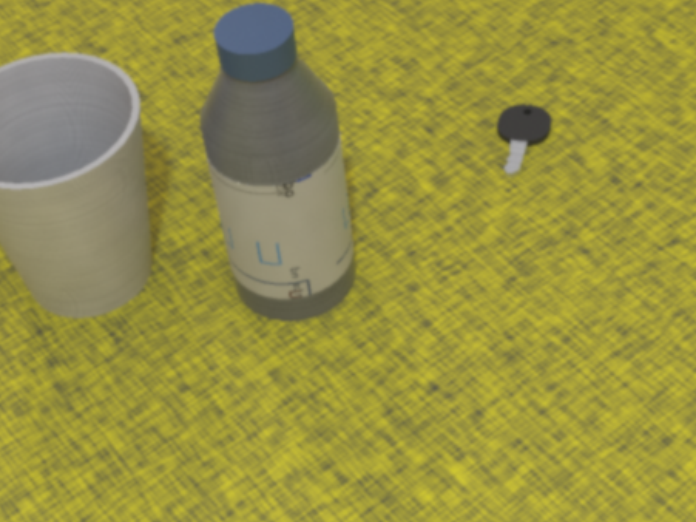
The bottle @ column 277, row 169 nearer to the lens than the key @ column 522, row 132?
Yes

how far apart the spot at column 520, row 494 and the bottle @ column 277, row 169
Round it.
6 inches

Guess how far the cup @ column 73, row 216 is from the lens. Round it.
23 inches

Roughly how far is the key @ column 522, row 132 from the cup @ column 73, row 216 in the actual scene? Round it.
9 inches

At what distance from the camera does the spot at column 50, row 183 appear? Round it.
22 inches

